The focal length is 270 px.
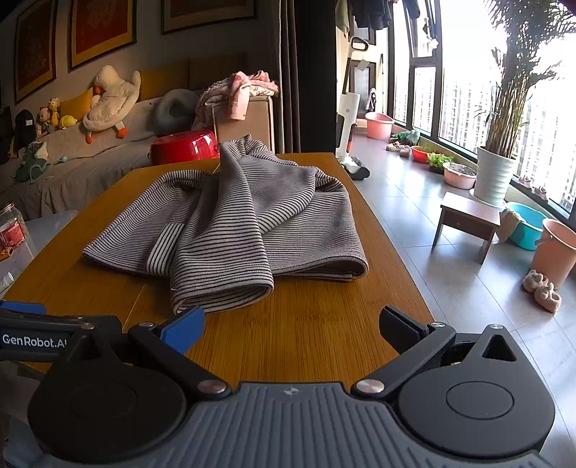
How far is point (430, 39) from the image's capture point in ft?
6.471

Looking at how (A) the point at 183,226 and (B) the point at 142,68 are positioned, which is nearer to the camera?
(A) the point at 183,226

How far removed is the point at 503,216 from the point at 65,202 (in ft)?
8.101

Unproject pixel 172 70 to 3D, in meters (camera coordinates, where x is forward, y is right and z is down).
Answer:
(1.433, -0.813, -1.194)

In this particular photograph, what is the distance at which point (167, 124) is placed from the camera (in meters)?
1.399

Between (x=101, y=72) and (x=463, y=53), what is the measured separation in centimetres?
319.0

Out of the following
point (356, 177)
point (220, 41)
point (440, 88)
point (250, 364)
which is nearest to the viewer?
point (250, 364)

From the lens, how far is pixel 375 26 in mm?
2320

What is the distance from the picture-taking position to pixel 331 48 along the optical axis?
1.231 meters

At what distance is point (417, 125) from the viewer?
9.857ft

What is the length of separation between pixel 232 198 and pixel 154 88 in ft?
5.967

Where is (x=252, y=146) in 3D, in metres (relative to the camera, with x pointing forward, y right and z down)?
(0.485, -0.074, -0.186)

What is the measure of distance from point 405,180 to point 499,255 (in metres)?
1.070

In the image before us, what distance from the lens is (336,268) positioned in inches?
9.58

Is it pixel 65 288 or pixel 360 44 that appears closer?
pixel 65 288

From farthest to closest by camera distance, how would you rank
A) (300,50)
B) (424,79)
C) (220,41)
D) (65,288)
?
(424,79), (220,41), (300,50), (65,288)

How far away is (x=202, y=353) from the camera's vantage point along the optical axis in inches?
7.18

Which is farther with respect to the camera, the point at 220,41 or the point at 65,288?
the point at 220,41

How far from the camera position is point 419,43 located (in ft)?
7.736

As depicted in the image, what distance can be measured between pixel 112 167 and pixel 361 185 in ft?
5.327

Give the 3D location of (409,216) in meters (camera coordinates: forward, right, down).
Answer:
(1.505, 0.711, -0.166)

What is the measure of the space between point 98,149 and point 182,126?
2.401 feet

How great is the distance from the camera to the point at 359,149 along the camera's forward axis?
2.807 meters
